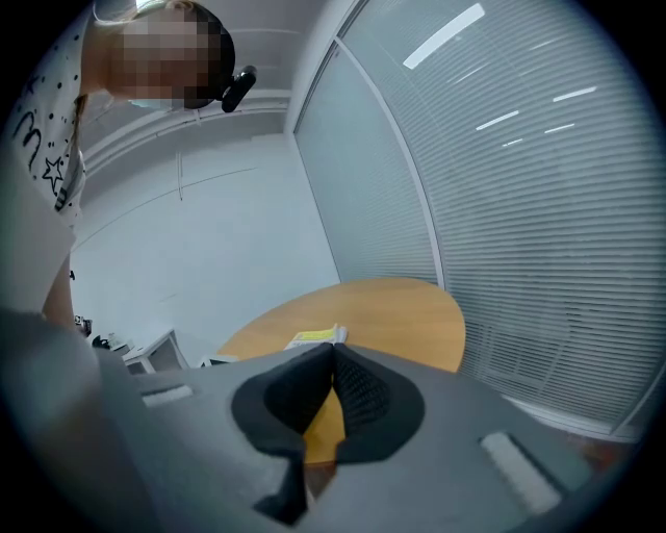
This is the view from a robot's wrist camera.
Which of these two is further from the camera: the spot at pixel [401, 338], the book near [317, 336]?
The book near [317, 336].
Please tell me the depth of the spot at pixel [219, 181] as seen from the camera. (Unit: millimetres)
1400 mm.
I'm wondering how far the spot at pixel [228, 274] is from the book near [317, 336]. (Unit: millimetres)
1372 mm.
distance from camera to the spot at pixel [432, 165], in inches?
21.1 in.
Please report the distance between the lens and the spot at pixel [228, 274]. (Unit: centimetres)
140.4 cm.
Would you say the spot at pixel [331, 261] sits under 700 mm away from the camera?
No.
